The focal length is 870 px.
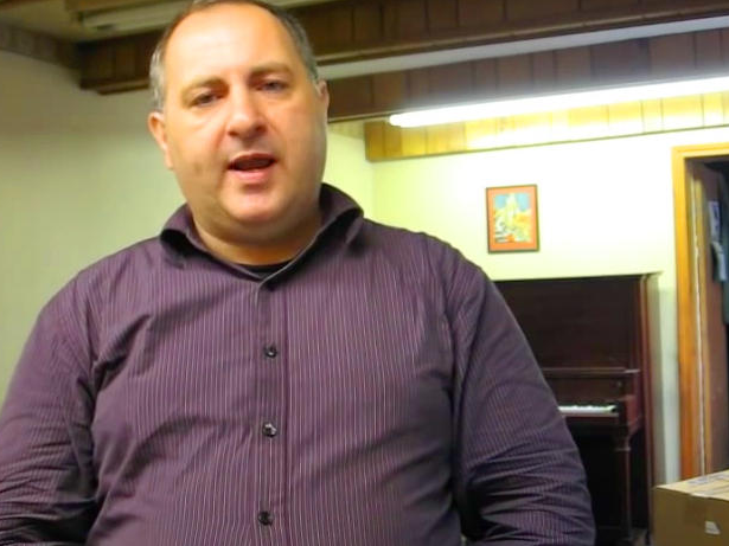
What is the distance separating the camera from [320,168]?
1.02 metres

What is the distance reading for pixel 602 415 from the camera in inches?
121

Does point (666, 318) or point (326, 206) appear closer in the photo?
point (326, 206)

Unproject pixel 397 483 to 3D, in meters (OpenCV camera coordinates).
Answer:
(0.03, 0.22, 0.91)

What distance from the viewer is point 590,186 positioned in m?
2.64

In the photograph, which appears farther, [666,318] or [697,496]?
[666,318]

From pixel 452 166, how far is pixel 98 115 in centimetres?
119

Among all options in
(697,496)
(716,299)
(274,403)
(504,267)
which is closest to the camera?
(274,403)

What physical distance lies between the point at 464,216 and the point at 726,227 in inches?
32.5

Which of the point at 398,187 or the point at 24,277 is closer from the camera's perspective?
the point at 24,277

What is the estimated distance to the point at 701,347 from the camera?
240cm

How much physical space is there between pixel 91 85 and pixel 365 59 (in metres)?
0.99

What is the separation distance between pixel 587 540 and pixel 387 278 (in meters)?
0.36

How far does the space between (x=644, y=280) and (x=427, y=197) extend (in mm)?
779

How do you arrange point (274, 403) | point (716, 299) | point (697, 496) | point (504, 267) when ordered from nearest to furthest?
point (274, 403) < point (697, 496) < point (716, 299) < point (504, 267)

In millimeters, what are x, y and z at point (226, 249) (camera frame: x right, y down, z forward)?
(-164, -28, 1037)

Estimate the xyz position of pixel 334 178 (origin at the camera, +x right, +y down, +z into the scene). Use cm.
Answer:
(-9, -29, 268)

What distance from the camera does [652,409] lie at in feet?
8.84

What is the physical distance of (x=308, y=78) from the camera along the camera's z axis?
103 cm

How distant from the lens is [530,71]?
2280 mm

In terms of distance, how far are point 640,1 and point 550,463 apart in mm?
1324

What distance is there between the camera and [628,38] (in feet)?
6.91

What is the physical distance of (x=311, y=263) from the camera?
1010 millimetres
